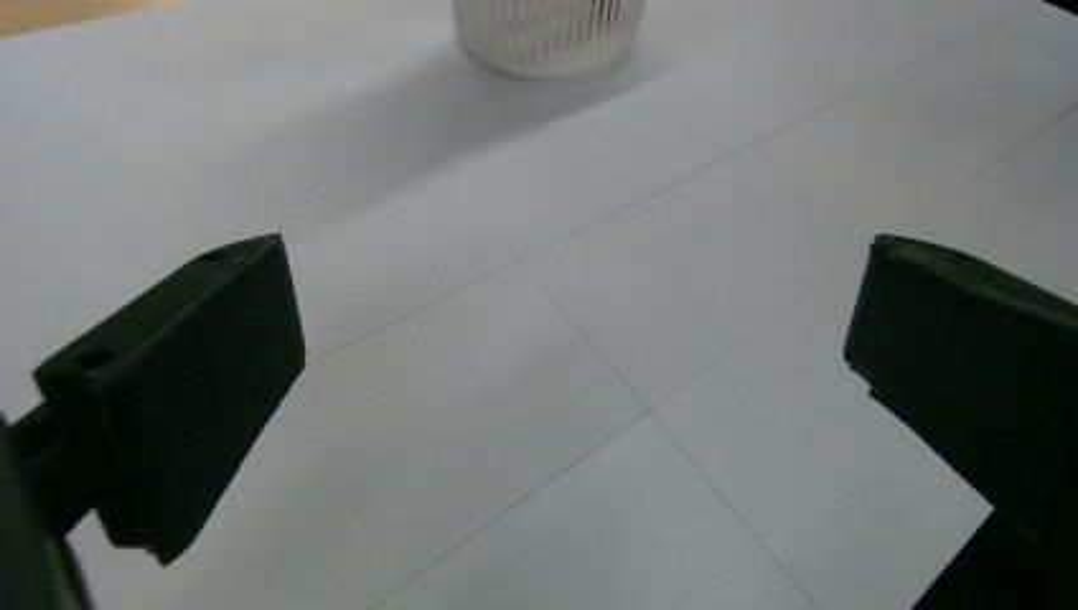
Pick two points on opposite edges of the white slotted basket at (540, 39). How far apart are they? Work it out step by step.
Physical span ~ 10.7 cm
Edges: (461, 39), (631, 39)
Span in pixels = 631 - 461 = 170 px
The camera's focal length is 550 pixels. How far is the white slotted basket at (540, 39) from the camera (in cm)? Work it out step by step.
Depth = focal length * physical span / span in pixels = 550 * 10.7 / 170 = 34.6 cm
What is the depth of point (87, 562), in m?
0.178
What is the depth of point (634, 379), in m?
0.235
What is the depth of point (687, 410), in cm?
22.9
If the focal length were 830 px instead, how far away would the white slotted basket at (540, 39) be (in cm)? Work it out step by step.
Depth = focal length * physical span / span in pixels = 830 * 10.7 / 170 = 52.2 cm
